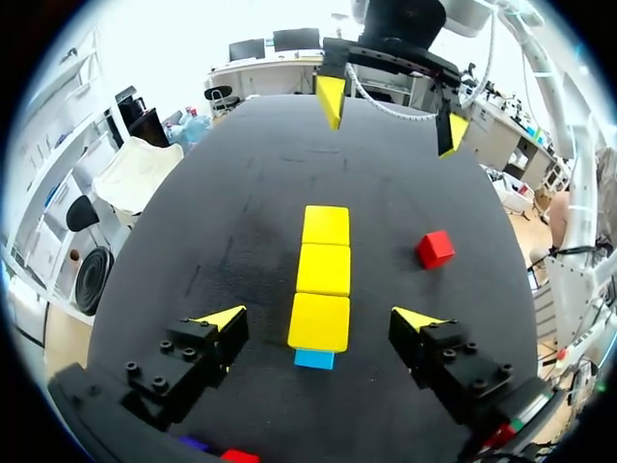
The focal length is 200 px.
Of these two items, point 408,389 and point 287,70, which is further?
point 287,70

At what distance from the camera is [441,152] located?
13.4 centimetres

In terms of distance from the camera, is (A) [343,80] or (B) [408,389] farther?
(B) [408,389]

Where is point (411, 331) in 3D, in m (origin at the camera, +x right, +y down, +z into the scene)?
(0.041, 0.042, 0.076)

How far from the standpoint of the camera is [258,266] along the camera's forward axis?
0.215 m

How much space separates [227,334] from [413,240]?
0.229 meters

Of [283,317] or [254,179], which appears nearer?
[283,317]

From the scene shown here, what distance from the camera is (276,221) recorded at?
0.824ft

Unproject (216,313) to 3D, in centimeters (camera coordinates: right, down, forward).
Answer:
(-10.6, 8.1, 18.2)

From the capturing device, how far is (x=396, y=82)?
196.2 centimetres

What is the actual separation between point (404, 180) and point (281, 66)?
3.085 metres

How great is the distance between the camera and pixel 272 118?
43.5 cm

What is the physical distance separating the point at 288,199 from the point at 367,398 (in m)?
0.256

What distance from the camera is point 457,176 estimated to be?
324 millimetres

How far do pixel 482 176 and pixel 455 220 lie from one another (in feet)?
0.708

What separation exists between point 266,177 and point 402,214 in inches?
8.24

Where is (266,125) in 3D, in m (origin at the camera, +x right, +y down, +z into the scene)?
(-0.119, -0.254, 0.410)

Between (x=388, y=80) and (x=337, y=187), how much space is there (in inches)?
108.32

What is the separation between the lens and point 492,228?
0.252m

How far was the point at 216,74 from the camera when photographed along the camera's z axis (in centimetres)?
180.0

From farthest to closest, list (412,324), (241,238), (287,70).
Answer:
(287,70)
(241,238)
(412,324)

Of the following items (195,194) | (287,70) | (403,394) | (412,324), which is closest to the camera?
(412,324)

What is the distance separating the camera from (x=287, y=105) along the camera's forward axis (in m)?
0.489
